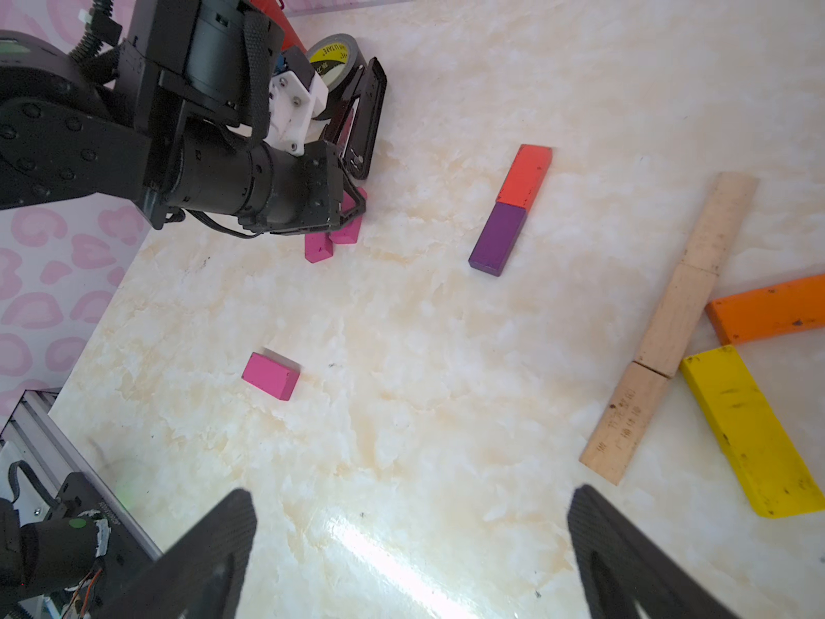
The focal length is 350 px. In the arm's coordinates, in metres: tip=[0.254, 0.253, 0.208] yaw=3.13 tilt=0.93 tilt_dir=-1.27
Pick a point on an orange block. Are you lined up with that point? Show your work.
Orange block: at (520, 188)
Going straight down, the gripper lands at: (505, 486)
Gap right in the image ≈ 0.041 m
Gap up in the image ≈ 0.231 m
Image right, in the arm's axes = (cos(yaw), sin(yaw)) = (cos(3.13), sin(3.13)) = (-1.000, 0.012)
Image up, in the arm's axes = (-sin(yaw), cos(yaw)) = (-0.012, -1.000)
Move = gap right × image right + gap up × image up = 0.041 × (-1.000, 0.012) + 0.231 × (-0.012, -1.000) = (-0.044, -0.231) m
Target = tip + move = (0.254, 0.253) + (-0.044, -0.231) = (0.210, 0.022) m
Length of the move = √((-0.044)² + (-0.231)²) = 0.235 m
Lined up (within 0.02 m)? 0.235 ≥ 0.02, so no
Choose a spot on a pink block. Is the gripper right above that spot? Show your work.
Pink block: at (266, 375)
Going straight down, the gripper lands at: (505, 486)
Gap right in the image ≈ -0.229 m
Gap up in the image ≈ 0.093 m
Image right, in the arm's axes = (cos(yaw), sin(yaw)) = (cos(3.13), sin(3.13)) = (-1.000, 0.012)
Image up, in the arm's axes = (-sin(yaw), cos(yaw)) = (-0.012, -1.000)
Move = gap right × image right + gap up × image up = -0.229 × (-1.000, 0.012) + 0.093 × (-0.012, -1.000) = (0.228, -0.096) m
Target = tip + move = (0.254, 0.253) + (0.228, -0.096) = (0.482, 0.157) m
Length of the move = √(0.228² + (-0.096)²) = 0.247 m
Lined up (within 0.02 m)? 0.247 ≥ 0.02, so no
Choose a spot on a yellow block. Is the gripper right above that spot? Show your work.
Yellow block: at (768, 465)
Going straight down, the gripper lands at: (505, 486)
Gap right in the image ≈ 0.153 m
Gap up in the image ≈ 0.014 m
Image right, in the arm's axes = (cos(yaw), sin(yaw)) = (cos(3.13), sin(3.13)) = (-1.000, 0.012)
Image up, in the arm's axes = (-sin(yaw), cos(yaw)) = (-0.012, -1.000)
Move = gap right × image right + gap up × image up = 0.153 × (-1.000, 0.012) + 0.014 × (-0.012, -1.000) = (-0.153, -0.012) m
Target = tip + move = (0.254, 0.253) + (-0.153, -0.012) = (0.101, 0.241) m
Length of the move = √((-0.153)² + (-0.012)²) = 0.153 m
Lined up (within 0.02 m)? 0.153 ≥ 0.02, so no
